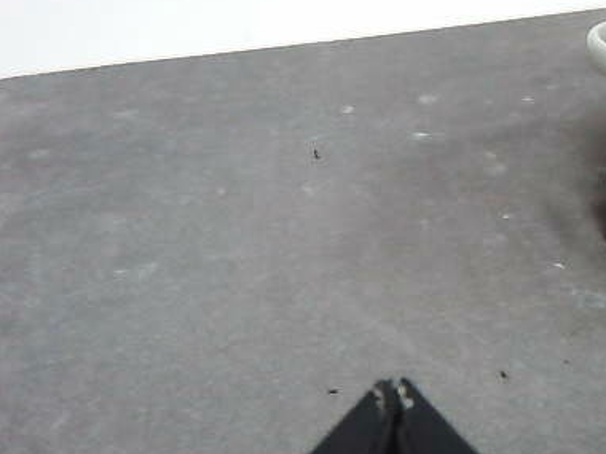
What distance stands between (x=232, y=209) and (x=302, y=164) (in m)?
0.072

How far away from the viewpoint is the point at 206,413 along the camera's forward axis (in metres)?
0.313

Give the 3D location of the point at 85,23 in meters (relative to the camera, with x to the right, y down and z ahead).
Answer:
(-0.216, -0.205, 0.776)

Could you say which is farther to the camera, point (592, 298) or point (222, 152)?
point (222, 152)

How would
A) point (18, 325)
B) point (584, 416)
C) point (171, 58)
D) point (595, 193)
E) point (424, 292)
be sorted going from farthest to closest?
point (171, 58), point (595, 193), point (18, 325), point (424, 292), point (584, 416)

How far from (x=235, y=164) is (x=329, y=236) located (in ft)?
0.439

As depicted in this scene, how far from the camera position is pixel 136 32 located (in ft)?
2.562

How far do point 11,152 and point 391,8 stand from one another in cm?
40.0

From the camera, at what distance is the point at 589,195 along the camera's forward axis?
0.422 m

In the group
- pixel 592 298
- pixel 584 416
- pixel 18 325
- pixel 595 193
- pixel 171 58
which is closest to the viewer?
pixel 584 416

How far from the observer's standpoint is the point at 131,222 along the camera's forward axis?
0.478m

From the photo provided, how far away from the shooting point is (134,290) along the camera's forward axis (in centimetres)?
40.7

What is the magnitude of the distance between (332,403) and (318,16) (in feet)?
1.827

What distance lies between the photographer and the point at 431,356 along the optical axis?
0.322 m

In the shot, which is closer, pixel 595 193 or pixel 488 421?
pixel 488 421

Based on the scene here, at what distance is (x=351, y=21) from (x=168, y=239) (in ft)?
1.383

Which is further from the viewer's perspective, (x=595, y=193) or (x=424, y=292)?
(x=595, y=193)

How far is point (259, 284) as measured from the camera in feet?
1.291

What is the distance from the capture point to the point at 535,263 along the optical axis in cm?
37.1

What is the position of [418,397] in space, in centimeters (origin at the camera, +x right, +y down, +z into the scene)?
(1.9, 2.9, 12.0)

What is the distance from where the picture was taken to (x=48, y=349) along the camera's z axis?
1.218 ft

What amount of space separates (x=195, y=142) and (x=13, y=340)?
0.786 ft

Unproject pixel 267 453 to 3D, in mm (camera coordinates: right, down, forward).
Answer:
(-14, 90, 288)
